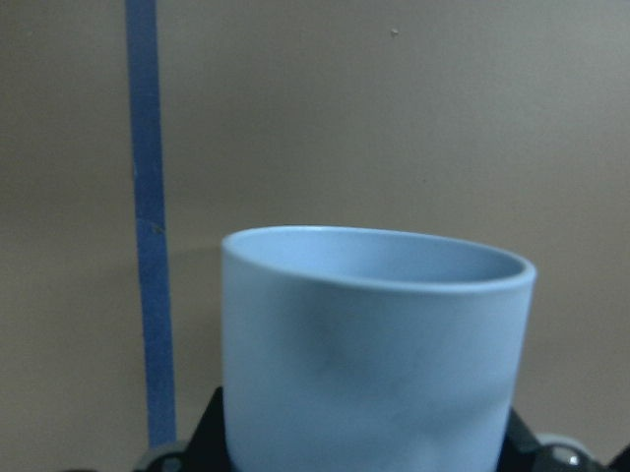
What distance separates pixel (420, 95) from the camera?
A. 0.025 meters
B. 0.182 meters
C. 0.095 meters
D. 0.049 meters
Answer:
B.
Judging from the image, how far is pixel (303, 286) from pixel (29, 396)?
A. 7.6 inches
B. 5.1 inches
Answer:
B.
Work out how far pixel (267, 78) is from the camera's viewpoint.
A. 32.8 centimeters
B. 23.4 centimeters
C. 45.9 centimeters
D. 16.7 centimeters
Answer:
D.
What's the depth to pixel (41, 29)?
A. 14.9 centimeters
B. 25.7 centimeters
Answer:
A.
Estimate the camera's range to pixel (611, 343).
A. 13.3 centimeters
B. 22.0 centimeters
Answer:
B.
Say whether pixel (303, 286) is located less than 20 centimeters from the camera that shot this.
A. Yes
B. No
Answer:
A.
